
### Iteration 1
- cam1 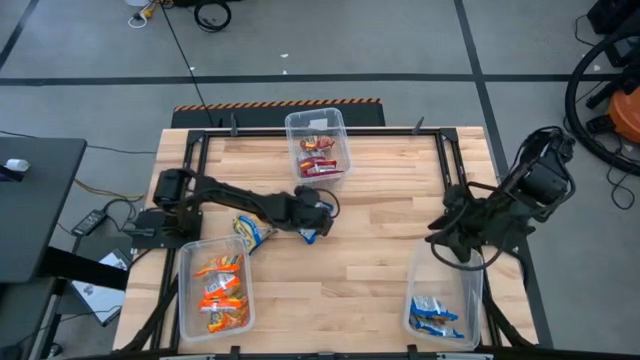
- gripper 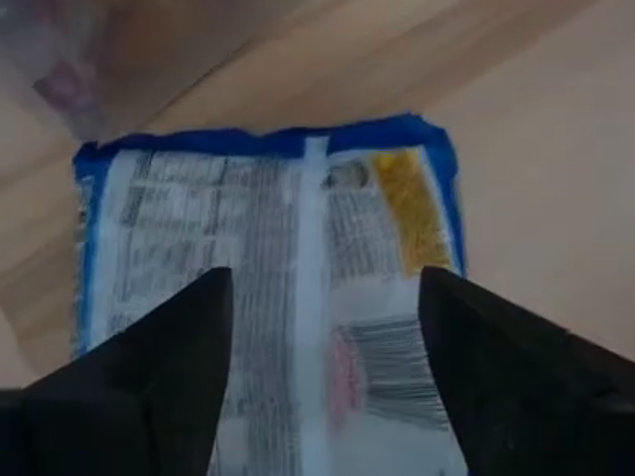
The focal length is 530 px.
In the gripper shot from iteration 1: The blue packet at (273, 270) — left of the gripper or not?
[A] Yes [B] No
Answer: A

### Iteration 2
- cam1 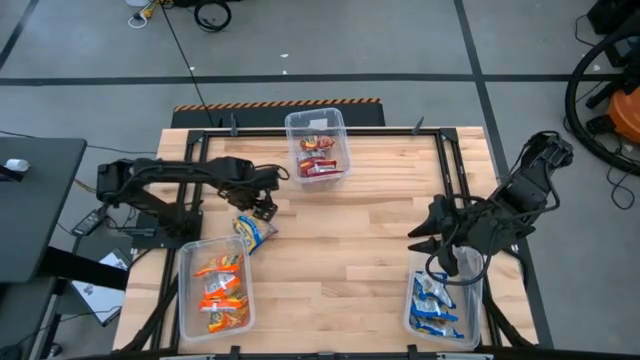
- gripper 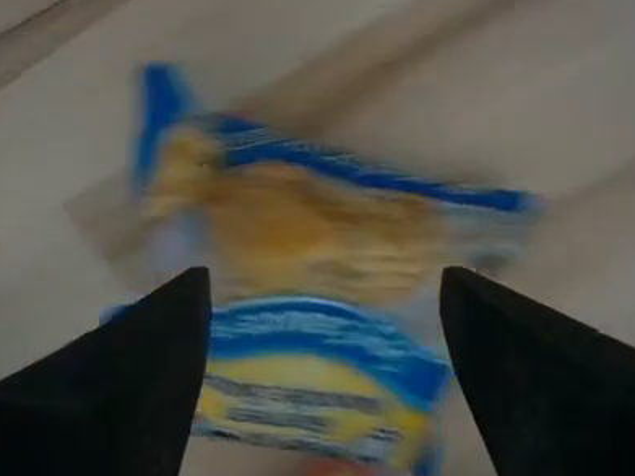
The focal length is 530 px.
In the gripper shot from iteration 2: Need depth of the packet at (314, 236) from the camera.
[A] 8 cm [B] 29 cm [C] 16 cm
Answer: C
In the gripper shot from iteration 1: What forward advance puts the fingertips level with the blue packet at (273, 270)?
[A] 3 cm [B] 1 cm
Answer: A
